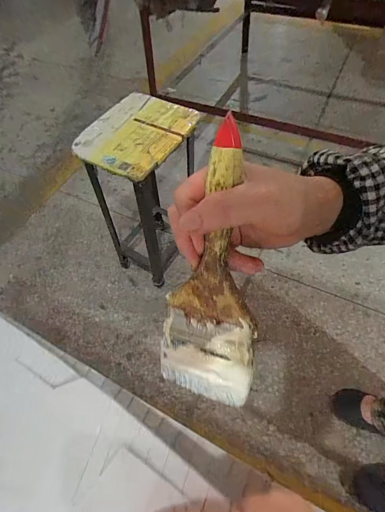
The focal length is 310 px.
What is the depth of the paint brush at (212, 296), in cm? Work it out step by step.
Edges: (231, 113), (201, 396)
Actual size across the view ≈ 20.5 cm
Size in the image = sqrt((231 - 201)^2 + (396 - 113)^2) = 285 px
Distance from the camera = focal length * actual size / size in the image = 310 * 20.5 / 285 = 22.3 cm
